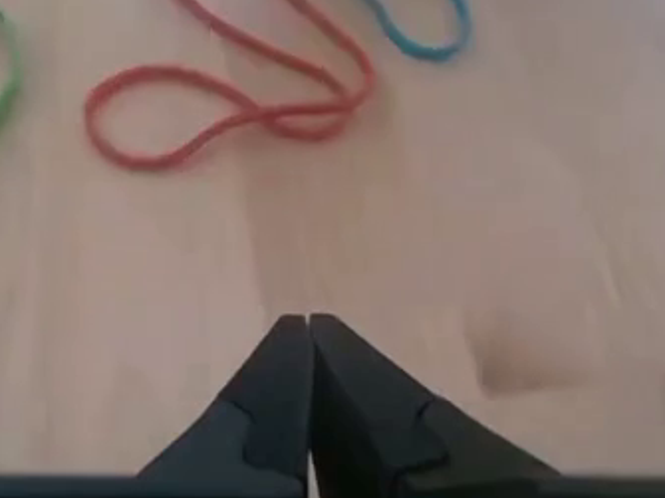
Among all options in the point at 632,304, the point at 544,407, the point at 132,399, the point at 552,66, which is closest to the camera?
the point at 132,399

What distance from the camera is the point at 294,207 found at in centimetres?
16.0

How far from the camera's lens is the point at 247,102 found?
17.1 cm

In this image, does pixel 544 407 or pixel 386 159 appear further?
pixel 386 159

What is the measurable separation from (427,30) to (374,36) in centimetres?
1.8

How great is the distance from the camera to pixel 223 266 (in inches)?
5.82

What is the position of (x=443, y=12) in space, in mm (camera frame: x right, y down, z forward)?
(34, -74, 210)

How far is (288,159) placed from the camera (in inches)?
6.58

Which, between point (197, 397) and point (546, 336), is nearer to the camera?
point (197, 397)

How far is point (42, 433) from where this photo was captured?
0.395ft

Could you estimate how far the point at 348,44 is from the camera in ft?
0.624

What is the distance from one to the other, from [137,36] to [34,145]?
4.6 cm

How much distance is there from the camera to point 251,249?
0.152 metres

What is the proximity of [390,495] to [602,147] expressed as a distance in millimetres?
159

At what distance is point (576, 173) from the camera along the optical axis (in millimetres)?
189

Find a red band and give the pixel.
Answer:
(187,74)

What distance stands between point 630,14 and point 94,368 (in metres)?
0.207

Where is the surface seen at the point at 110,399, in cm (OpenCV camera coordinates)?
(-4.5, 3.1, 12.7)
